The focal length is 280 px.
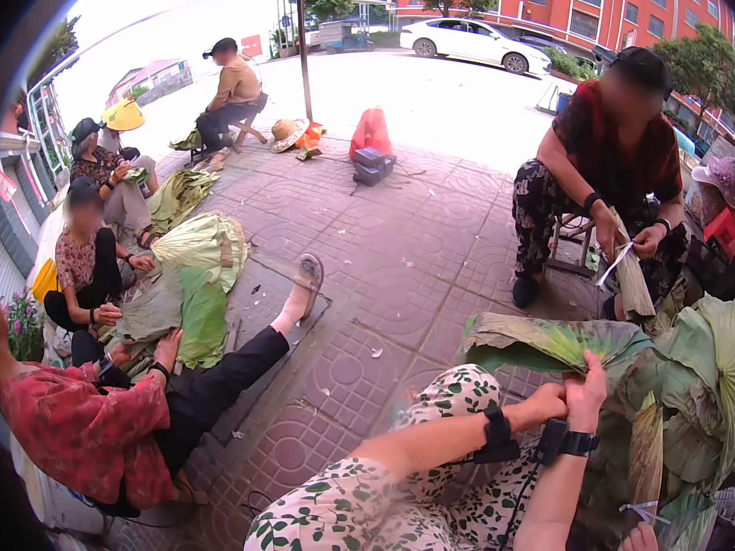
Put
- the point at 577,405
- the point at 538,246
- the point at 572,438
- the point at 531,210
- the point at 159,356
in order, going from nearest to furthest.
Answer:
the point at 572,438 < the point at 577,405 < the point at 159,356 < the point at 531,210 < the point at 538,246

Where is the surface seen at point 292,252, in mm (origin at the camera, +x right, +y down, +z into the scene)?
(-322, -101, 1193)

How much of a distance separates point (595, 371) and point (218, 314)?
0.91 meters

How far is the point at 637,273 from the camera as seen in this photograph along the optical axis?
0.48m

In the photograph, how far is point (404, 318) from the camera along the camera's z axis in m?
0.95

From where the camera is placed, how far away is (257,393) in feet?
2.65

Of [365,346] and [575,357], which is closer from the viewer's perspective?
[575,357]

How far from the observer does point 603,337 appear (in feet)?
1.26

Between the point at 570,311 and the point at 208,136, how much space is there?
2.81 m

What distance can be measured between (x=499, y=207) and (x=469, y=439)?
4.421 feet

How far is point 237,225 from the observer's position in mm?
1312

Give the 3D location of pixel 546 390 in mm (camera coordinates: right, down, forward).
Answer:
(264, 173, 337)

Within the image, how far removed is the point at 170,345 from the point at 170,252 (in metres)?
0.50

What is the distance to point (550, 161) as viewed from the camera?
652mm

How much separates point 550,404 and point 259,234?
4.341ft

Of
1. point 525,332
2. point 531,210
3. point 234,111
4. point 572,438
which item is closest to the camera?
point 572,438

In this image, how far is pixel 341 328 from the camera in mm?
935

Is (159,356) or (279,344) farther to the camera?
(279,344)

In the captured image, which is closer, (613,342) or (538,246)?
(613,342)

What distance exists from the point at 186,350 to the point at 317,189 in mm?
1126

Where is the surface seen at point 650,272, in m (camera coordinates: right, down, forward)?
(1.018, -0.030, 0.640)

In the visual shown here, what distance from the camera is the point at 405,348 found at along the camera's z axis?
867mm

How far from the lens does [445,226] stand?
4.144 ft
